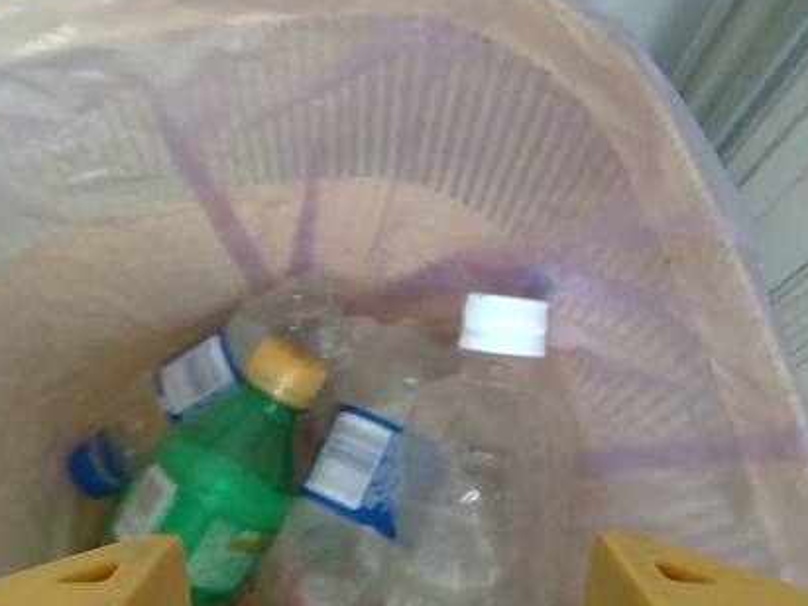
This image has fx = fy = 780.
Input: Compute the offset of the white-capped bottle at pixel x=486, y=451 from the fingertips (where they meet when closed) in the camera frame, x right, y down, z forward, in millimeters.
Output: (37, 25, 188)
